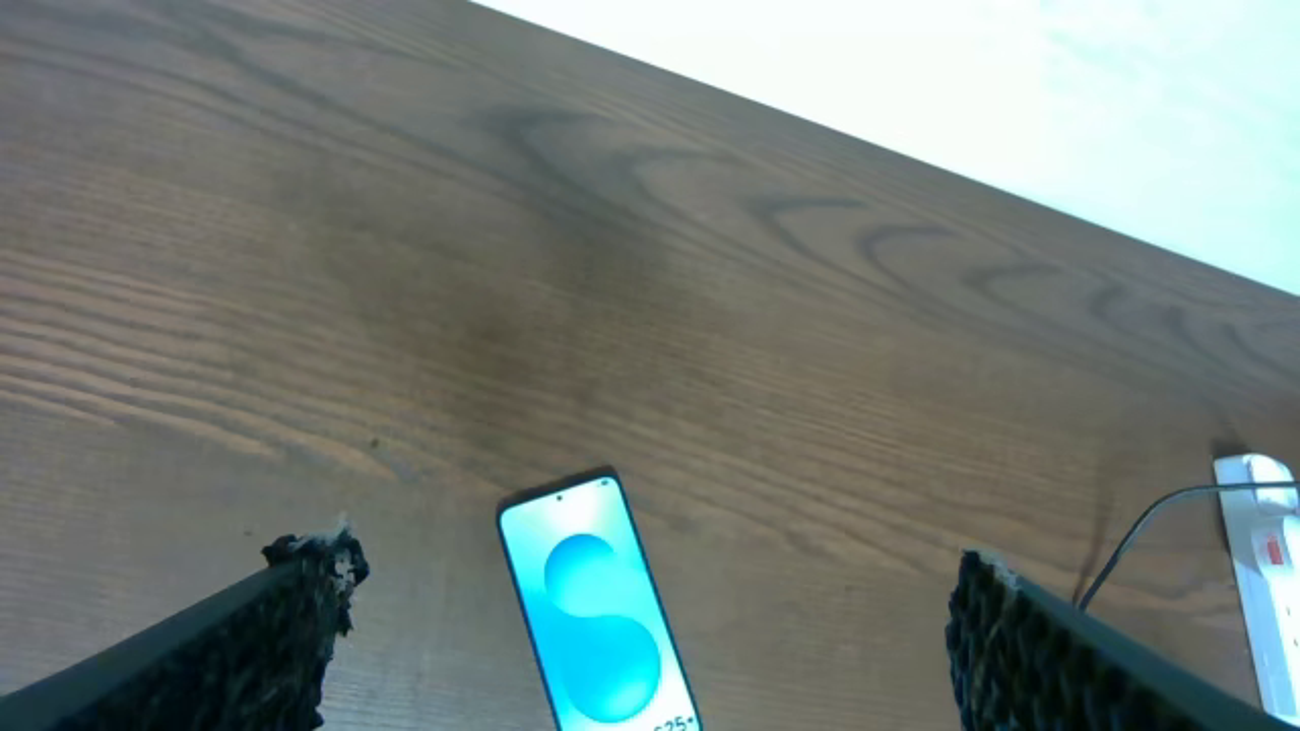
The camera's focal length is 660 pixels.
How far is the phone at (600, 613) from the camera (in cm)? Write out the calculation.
Real size ~ 7.3 cm
Edges: (531, 637), (656, 595)
Apparent size = sqrt((656 - 531)**2 + (637 - 595)**2) = 132 px
Depth = focal length * real size / apparent size = 660 * 7.3 / 132 = 36.5 cm
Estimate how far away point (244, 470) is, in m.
0.349
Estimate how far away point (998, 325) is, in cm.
54.7
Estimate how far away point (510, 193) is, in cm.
44.9
